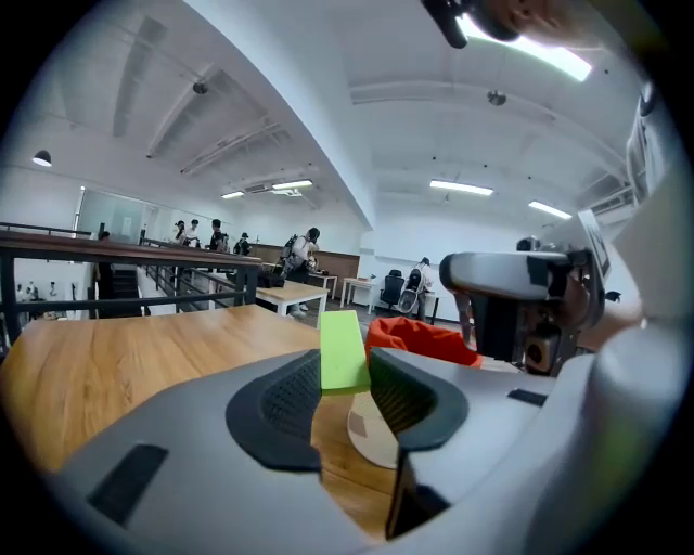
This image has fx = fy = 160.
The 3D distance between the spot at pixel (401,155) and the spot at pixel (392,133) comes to 1.9 feet.
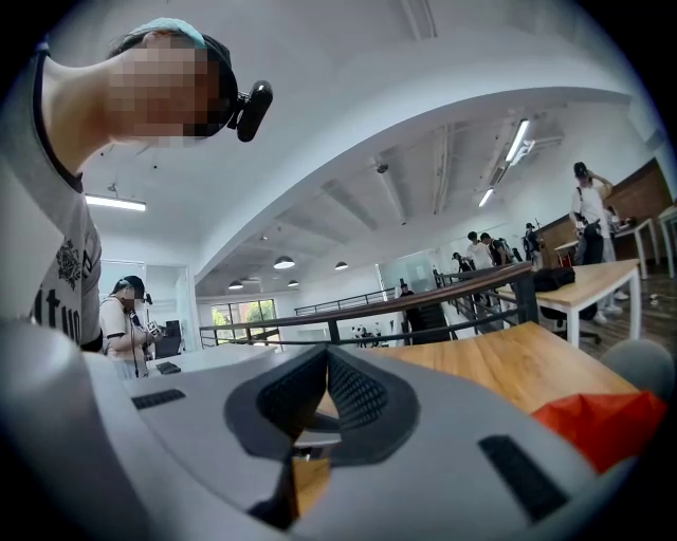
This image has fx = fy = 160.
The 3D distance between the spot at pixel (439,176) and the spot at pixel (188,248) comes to 19.9 feet.
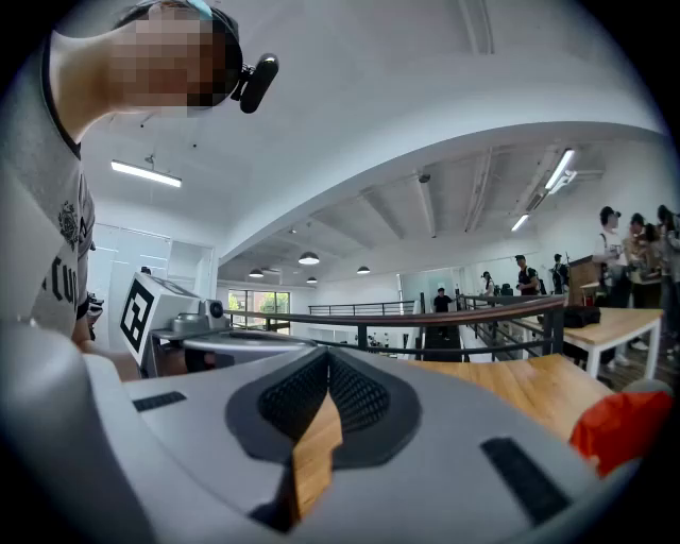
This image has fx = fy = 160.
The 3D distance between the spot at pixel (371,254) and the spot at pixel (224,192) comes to 17.2 feet.
